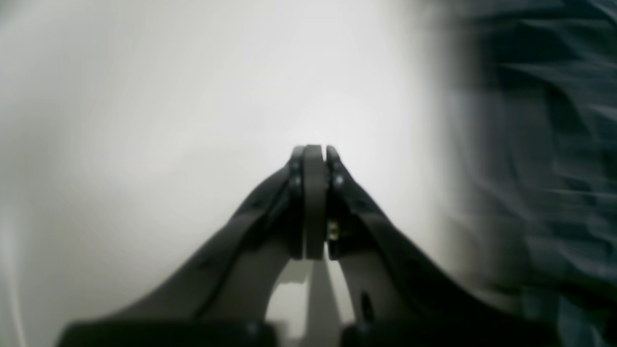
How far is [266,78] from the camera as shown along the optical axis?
180mm

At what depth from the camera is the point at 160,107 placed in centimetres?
17.6

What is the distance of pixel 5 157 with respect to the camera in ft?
0.56

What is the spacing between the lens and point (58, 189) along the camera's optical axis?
0.17 m

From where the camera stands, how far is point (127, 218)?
16.0 centimetres

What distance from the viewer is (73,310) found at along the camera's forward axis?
0.486 feet

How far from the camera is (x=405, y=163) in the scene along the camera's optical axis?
16.4cm

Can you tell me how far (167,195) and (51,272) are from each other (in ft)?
0.26

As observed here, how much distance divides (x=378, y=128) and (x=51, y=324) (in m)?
0.22

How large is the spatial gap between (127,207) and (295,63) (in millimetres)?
140

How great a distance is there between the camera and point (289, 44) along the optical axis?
0.18 meters

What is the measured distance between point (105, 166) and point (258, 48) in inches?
4.91

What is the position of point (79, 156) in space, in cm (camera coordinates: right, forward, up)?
(-14.5, 17.0, 1.1)

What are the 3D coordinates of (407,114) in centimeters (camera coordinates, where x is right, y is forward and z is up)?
(6.4, 17.2, 3.8)

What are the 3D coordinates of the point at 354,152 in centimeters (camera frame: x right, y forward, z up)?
(2.9, 16.7, 1.3)

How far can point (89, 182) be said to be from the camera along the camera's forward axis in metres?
0.17

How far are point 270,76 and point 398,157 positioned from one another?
99 millimetres

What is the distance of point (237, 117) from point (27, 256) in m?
0.15
